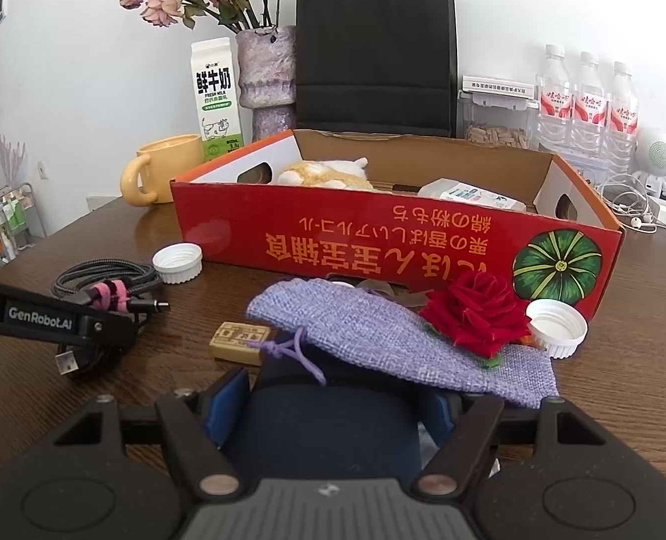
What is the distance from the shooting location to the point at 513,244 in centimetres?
20.1

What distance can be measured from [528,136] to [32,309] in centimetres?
56.9

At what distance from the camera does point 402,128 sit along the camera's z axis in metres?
0.528

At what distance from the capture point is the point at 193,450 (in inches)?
2.43

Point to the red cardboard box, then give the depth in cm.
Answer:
[379,248], 23.6 cm

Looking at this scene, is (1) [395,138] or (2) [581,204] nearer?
(2) [581,204]

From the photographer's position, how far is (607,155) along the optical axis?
0.456 meters

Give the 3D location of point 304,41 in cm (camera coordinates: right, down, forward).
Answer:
(-4.6, -37.3, 52.1)

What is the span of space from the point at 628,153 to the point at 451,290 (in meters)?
0.533

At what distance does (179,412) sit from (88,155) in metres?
1.315

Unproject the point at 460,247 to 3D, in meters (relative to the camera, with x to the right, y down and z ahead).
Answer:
(0.077, -0.014, 0.215)

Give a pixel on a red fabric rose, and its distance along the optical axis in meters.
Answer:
(477, 318), 0.161 meters

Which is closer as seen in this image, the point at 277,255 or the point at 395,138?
the point at 277,255

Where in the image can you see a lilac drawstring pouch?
(379, 333)

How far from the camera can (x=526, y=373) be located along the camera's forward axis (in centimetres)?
16.0

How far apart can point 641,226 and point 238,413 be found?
513 mm

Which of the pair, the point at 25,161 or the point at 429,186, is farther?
the point at 25,161

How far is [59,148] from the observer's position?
1086 millimetres

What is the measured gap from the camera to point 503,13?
45.7cm

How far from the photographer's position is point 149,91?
809 mm

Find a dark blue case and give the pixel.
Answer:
(324, 432)
